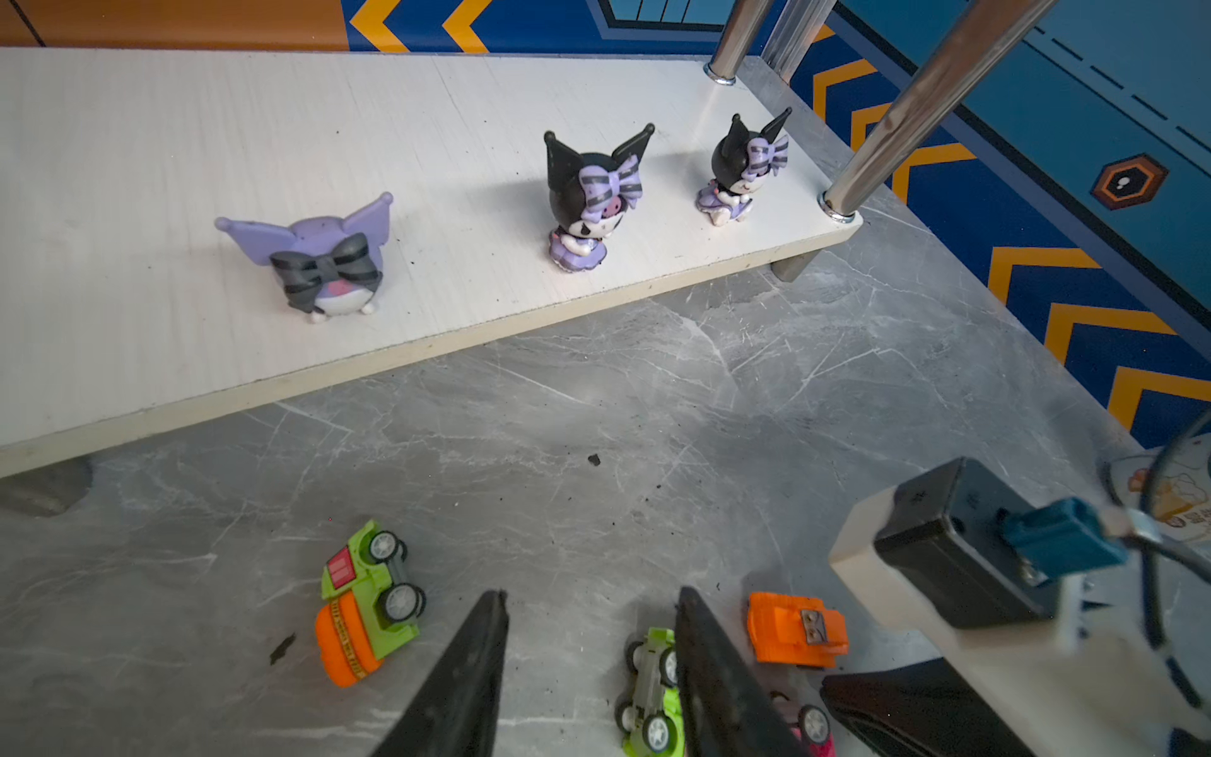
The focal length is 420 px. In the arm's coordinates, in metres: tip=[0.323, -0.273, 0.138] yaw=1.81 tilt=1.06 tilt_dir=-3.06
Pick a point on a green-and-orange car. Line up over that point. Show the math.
Green-and-orange car: pixel (371, 603)
Spot straight below the gripper: (513, 640)
Error right in the picture ≈ -0.060 m
Error up in the picture ≈ 0.011 m
Picture right, in the arm's axes = (cos(yaw), sin(yaw)) = (cos(1.81), sin(1.81)) = (-0.237, 0.972)
Picture up, in the arm's axes = (-sin(yaw), cos(yaw)) = (-0.972, -0.237)
Move = error right · picture right + error up · picture up = -0.060 · (-0.237, 0.972) + 0.011 · (-0.972, -0.237) = (0.004, -0.061) m
Target = tip + move = (0.323, -0.273) + (0.004, -0.061) = (0.327, -0.334) m
Length of the move = √(0.004² + (-0.061)²) = 0.061 m
Lined up to begin with (within 0.02 m)? 0.061 ≥ 0.02, so no
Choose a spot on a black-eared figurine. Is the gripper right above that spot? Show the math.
Black-eared figurine: pixel (593, 196)
Spot straight below the gripper: (513, 640)
Error right in the picture ≈ 0.005 m
Error up in the picture ≈ 0.142 m
Picture right, in the arm's axes = (cos(yaw), sin(yaw)) = (cos(1.81), sin(1.81)) = (-0.237, 0.972)
Picture up, in the arm's axes = (-sin(yaw), cos(yaw)) = (-0.972, -0.237)
Move = error right · picture right + error up · picture up = 0.005 · (-0.237, 0.972) + 0.142 · (-0.972, -0.237) = (-0.139, -0.029) m
Target = tip + move = (0.323, -0.273) + (-0.139, -0.029) = (0.184, -0.302) m
Length of the move = √((-0.139)² + (-0.029)²) = 0.142 m
Lined up (within 0.02 m)? 0.142 ≥ 0.02, so no
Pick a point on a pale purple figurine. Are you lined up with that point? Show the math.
Pale purple figurine: pixel (320, 269)
Spot straight below the gripper: (513, 640)
Error right in the picture ≈ -0.087 m
Error up in the picture ≈ 0.098 m
Picture right, in the arm's axes = (cos(yaw), sin(yaw)) = (cos(1.81), sin(1.81)) = (-0.237, 0.972)
Picture up, in the arm's axes = (-sin(yaw), cos(yaw)) = (-0.972, -0.237)
Move = error right · picture right + error up · picture up = -0.087 · (-0.237, 0.972) + 0.098 · (-0.972, -0.237) = (-0.075, -0.108) m
Target = tip + move = (0.323, -0.273) + (-0.075, -0.108) = (0.248, -0.381) m
Length of the move = √((-0.075)² + (-0.108)²) = 0.131 m
Lined up (within 0.02 m)? 0.131 ≥ 0.02, so no
